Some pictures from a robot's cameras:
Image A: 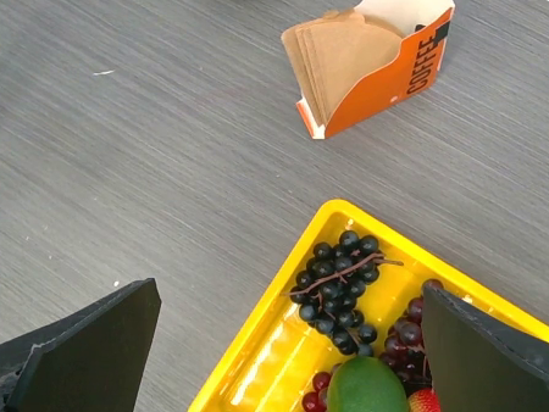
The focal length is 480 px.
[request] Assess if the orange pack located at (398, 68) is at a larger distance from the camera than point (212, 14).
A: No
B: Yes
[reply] A: No
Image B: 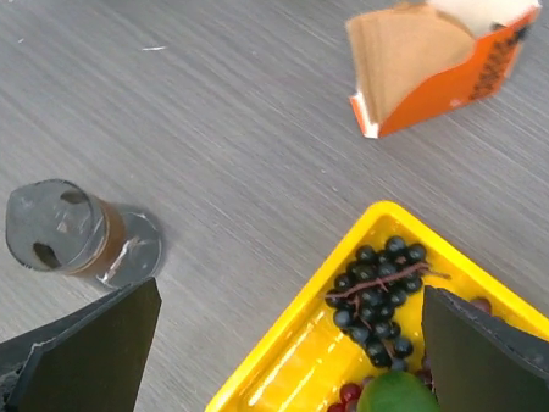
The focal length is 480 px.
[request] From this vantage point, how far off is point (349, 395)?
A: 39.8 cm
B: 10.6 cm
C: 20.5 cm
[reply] A: 39.8 cm
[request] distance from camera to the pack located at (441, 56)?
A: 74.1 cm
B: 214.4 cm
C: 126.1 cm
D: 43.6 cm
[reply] D: 43.6 cm
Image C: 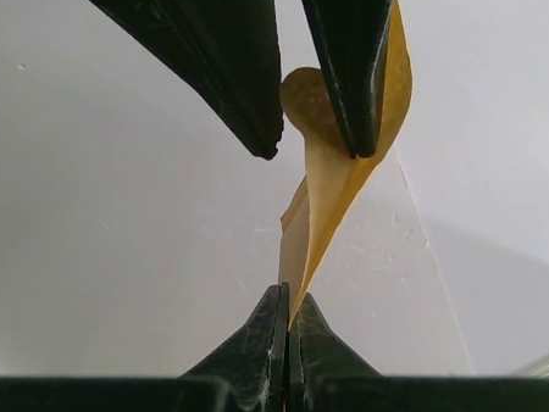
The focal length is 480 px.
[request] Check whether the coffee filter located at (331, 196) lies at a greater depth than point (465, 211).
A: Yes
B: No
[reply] B: No
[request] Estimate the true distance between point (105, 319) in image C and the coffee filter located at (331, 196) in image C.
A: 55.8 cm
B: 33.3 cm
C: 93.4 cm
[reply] A: 55.8 cm
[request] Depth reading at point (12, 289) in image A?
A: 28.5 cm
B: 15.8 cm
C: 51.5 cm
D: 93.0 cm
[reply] C: 51.5 cm
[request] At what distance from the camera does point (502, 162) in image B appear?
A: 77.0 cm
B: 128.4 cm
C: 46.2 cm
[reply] C: 46.2 cm
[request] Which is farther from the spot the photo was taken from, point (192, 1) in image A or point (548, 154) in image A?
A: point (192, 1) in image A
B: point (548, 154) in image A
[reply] A: point (192, 1) in image A
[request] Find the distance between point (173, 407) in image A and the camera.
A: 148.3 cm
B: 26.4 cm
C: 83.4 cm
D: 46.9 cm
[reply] D: 46.9 cm
